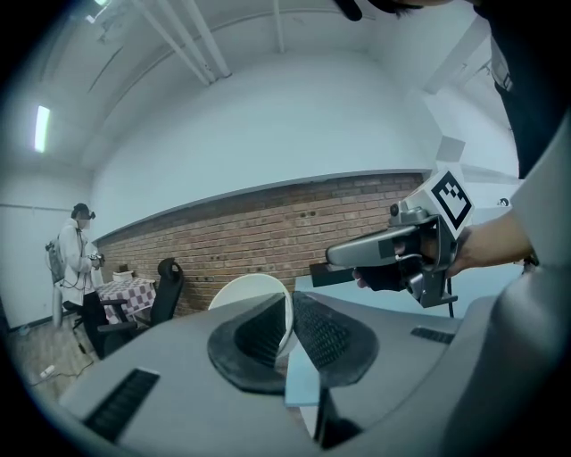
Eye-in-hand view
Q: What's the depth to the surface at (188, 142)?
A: Its depth is about 93.8 centimeters.
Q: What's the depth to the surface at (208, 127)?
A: Its depth is about 92.1 centimeters.
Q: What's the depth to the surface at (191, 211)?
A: Its depth is about 107.2 centimeters.
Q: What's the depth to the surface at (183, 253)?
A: Its depth is about 107.9 centimeters.
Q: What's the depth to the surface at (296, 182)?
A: Its depth is about 90.2 centimeters.
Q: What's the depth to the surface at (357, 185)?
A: Its depth is about 93.1 centimeters.
